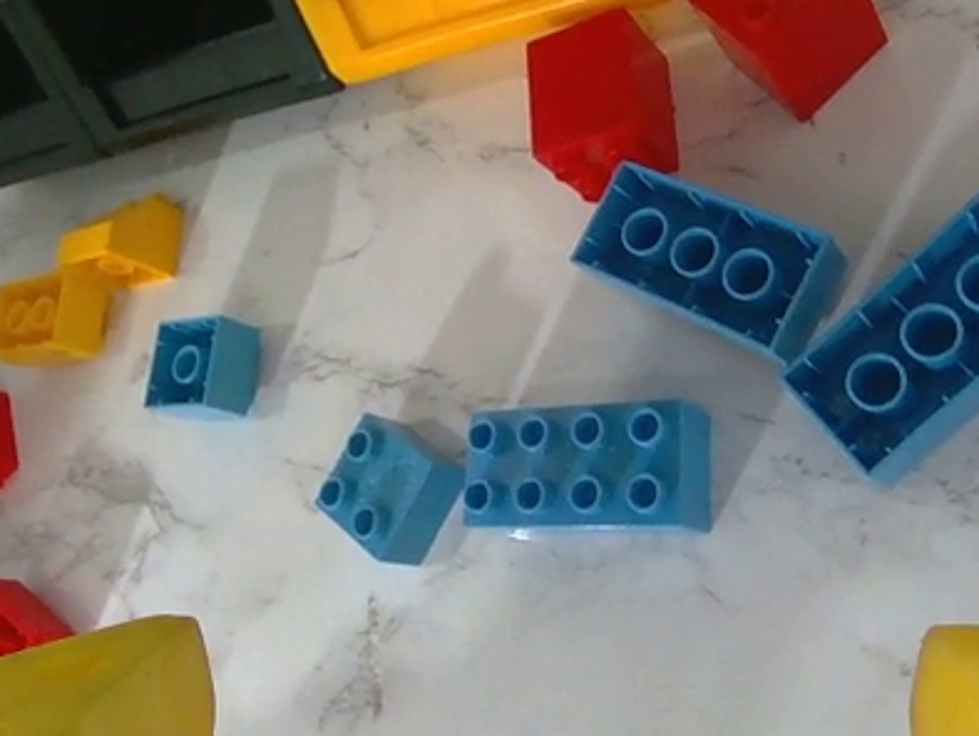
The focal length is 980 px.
Does the small blue lego @ <204, 356> measure narrower than 5 cm? (Y/N)
Y
Considering only horizontal position, should the small blue lego @ <204, 356> be moved right or left to be centred in the frame?
right
